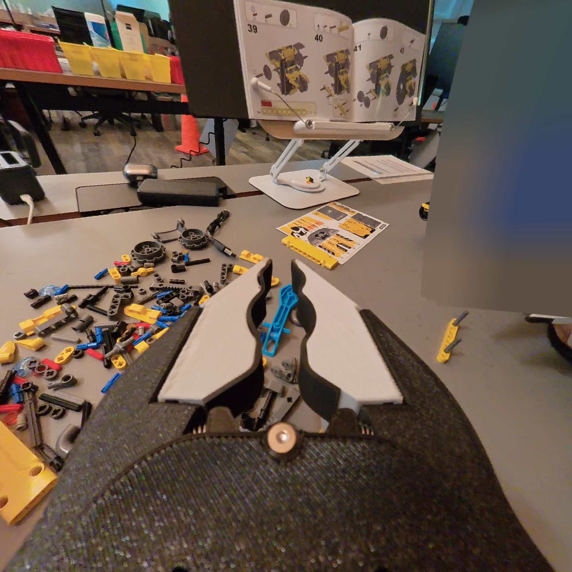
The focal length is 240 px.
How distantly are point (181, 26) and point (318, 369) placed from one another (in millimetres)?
397

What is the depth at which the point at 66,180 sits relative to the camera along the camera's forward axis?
1.405 feet

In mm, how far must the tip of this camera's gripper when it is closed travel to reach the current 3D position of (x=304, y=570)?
130

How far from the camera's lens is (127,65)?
45.40 inches

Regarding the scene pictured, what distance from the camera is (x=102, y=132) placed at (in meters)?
2.989

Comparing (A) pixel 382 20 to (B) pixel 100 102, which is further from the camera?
(B) pixel 100 102

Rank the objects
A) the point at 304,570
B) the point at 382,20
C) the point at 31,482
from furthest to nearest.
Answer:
the point at 382,20 → the point at 31,482 → the point at 304,570

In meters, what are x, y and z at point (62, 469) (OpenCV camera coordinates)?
(-0.139, 0.114, 0.149)

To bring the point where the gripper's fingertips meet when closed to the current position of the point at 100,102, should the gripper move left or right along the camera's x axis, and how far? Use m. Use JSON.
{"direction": "left", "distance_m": 0.937}

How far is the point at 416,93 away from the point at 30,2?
6475mm

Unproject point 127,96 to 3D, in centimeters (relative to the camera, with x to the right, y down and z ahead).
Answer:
(-82.5, -98.6, 124.7)

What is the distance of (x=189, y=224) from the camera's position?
1.225 feet

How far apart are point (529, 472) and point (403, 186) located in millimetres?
630

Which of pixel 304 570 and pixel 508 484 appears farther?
pixel 508 484

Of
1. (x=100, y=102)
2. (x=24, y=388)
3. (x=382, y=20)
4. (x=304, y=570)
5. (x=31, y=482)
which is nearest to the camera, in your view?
(x=304, y=570)

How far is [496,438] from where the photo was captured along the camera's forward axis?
19.9 cm

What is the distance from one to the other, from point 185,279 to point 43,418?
16.2 centimetres

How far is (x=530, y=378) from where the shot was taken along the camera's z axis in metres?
0.247

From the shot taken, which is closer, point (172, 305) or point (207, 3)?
point (172, 305)

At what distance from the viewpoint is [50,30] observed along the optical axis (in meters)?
3.242

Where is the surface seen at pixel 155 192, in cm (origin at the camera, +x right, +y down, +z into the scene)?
(-21.5, -15.4, 39.6)

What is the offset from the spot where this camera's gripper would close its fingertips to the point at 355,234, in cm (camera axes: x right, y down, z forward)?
(12.3, -7.6, 27.1)

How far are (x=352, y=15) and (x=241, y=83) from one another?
210mm

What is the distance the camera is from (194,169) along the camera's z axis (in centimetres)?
54.9

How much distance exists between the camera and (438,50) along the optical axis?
4589mm

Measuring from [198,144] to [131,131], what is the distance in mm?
1023

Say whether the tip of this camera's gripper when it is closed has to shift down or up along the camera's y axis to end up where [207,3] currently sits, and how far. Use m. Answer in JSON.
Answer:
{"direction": "up", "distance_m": 0.310}
